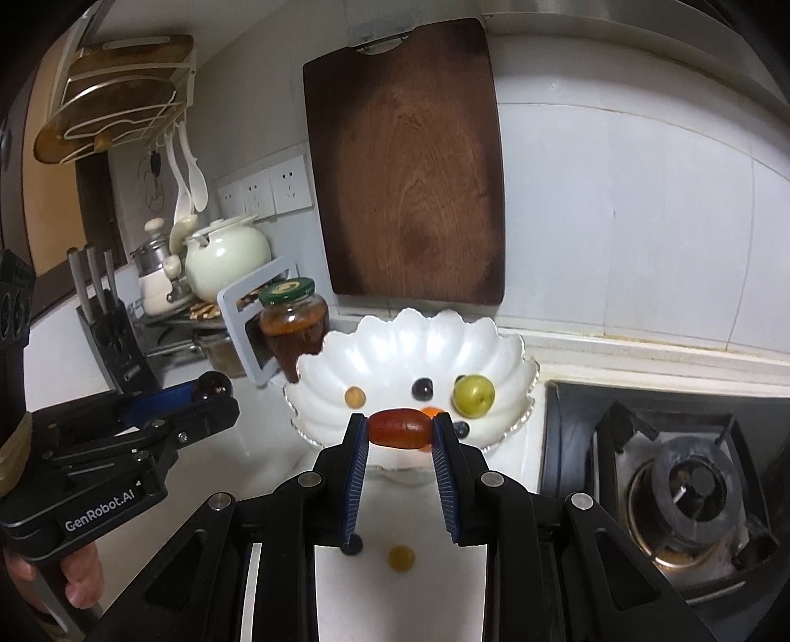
the depth move for the red oblong fruit at pixel (407, 428) to reach the blueberry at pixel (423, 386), relative to the camera, is farther
Relative to the red oblong fruit at pixel (407, 428), the green lid in camera depth is farther.
Sliding the green lid over to the green fruit at pixel (473, 391) would move it in the image in this vertical direction: down.
